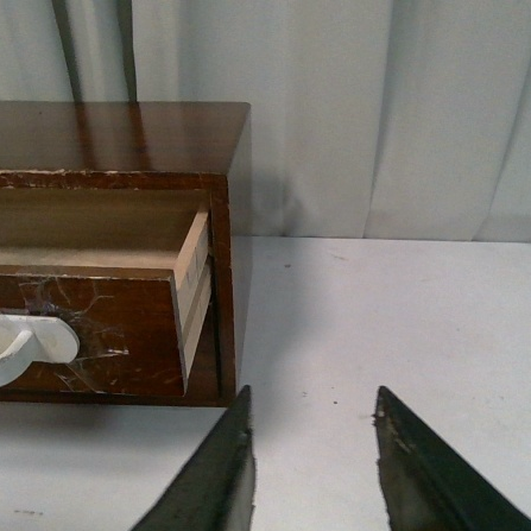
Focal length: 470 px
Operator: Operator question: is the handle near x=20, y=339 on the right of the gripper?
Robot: No.
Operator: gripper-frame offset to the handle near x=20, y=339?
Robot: 13.0 centimetres left; 6.9 centimetres down; 11.5 centimetres forward.
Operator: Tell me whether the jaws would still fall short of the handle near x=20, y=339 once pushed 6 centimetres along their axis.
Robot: Yes.
